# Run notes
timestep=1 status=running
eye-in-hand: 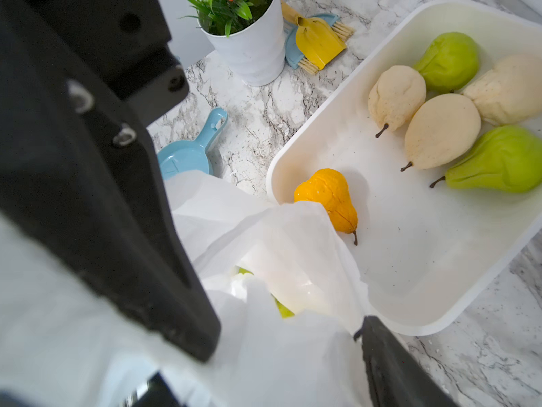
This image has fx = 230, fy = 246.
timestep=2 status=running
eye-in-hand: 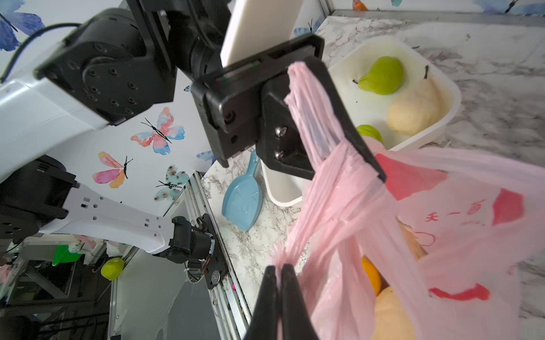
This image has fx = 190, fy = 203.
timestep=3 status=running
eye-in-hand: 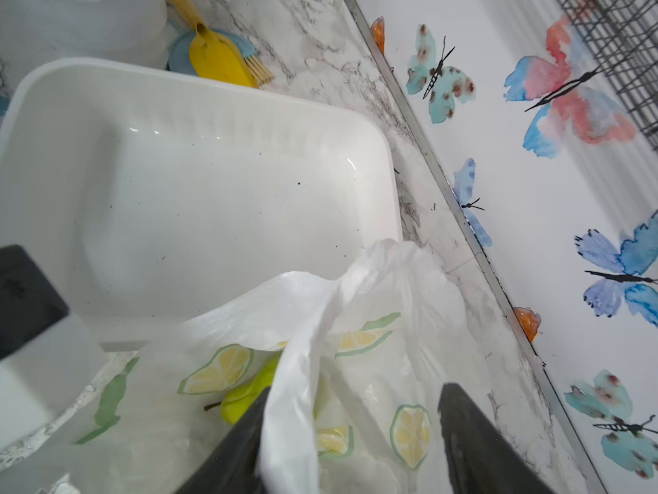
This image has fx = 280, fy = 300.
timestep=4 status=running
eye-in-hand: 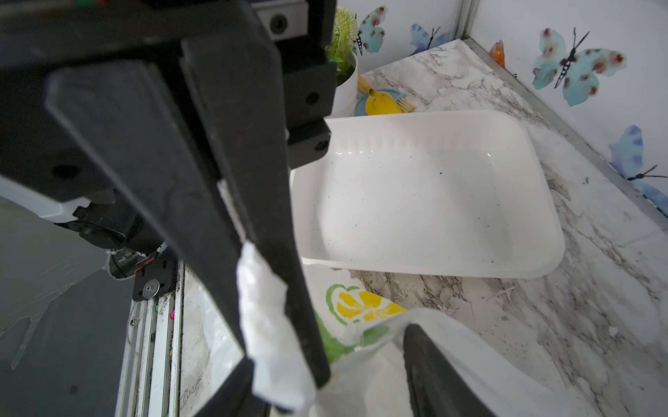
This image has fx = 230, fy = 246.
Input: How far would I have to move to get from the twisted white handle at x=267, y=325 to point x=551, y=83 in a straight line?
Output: 0.627m
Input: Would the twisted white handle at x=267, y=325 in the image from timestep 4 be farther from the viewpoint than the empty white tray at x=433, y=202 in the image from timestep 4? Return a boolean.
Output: false
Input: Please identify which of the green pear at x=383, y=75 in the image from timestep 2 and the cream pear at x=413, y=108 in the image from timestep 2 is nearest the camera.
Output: the cream pear
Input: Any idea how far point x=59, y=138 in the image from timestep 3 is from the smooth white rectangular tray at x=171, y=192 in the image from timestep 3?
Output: 0.094m
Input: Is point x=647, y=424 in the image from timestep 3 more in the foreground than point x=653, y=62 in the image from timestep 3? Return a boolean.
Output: false
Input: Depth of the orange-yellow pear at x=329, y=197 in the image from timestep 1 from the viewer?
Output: 0.269m
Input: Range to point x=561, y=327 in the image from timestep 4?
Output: 0.290m
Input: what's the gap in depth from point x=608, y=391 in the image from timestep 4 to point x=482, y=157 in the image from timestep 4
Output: 0.146m
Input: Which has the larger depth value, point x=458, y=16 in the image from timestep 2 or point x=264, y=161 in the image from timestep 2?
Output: point x=458, y=16 in the image from timestep 2
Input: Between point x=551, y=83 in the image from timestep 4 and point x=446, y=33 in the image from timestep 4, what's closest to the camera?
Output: point x=551, y=83 in the image from timestep 4
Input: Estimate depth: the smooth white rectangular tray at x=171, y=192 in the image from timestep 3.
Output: 0.331m
